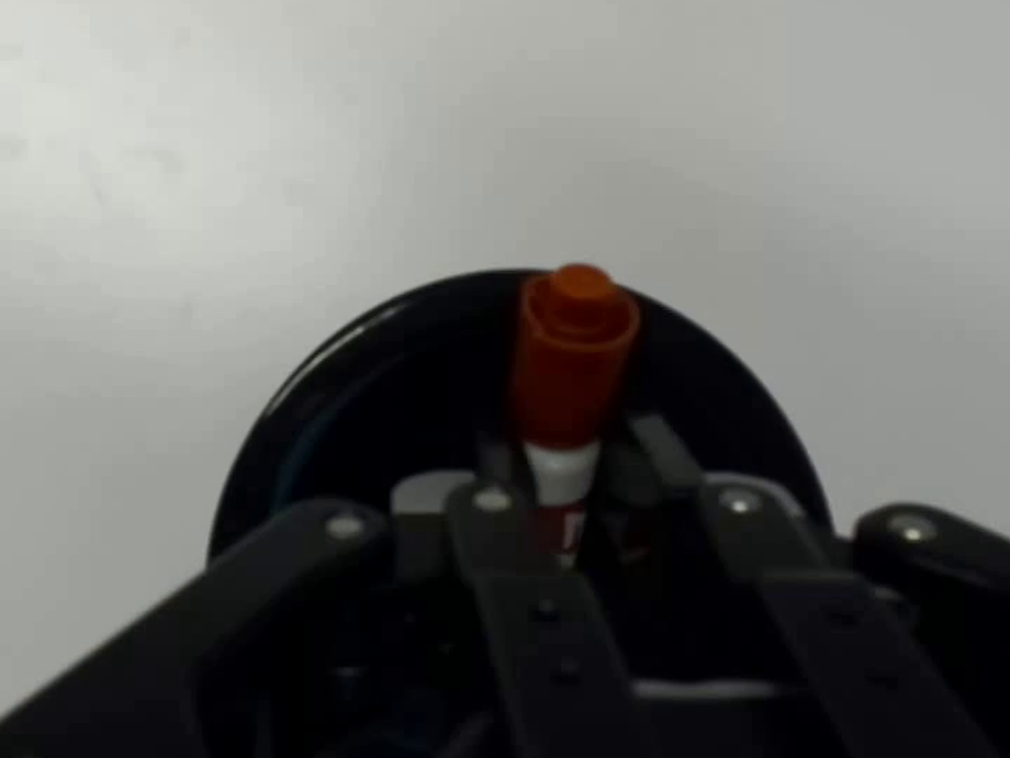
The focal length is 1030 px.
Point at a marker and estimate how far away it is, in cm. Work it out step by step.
Location: (580, 315)
Endpoints: (511, 394), (604, 420)
Apparent span = √((604 - 511)² + (420 - 394)²) = 97 px
True span ≈ 1.5 cm
Distance = focal length × true span / apparent span = 1030 × 1.5 / 97 = 15.9 cm
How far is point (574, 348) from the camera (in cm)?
15.2
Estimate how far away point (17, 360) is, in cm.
24.8
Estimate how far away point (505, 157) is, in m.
0.27
